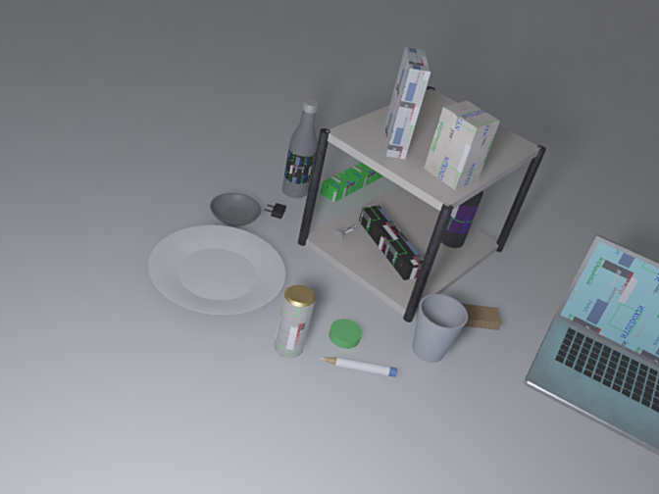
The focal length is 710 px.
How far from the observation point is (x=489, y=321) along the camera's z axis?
4.583 feet

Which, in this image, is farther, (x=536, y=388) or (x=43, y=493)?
(x=536, y=388)

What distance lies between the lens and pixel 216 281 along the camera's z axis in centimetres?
136.4

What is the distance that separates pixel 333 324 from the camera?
1.312 meters

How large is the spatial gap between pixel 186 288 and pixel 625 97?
6.093 feet

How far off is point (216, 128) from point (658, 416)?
1199 millimetres

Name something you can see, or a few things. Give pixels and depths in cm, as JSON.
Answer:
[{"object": "box", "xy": [461, 144], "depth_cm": 122.1}, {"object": "bottle", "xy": [301, 154], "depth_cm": 156.1}, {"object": "laptop", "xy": [644, 351], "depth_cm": 139.6}]

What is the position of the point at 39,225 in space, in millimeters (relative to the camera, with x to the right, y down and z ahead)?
(-566, -41, 1402)

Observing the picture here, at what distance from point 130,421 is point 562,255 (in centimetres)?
105.1

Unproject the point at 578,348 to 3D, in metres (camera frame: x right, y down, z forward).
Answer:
(0.492, 0.201, 1.393)

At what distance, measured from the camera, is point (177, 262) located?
4.545 ft

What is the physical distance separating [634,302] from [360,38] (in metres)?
1.448

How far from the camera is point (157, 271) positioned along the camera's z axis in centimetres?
133.8

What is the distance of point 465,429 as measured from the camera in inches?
47.22

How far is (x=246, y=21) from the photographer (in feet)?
7.810

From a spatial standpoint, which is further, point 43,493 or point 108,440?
point 108,440

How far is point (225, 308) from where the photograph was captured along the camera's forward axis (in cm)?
130.0

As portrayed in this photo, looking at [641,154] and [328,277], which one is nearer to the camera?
[328,277]
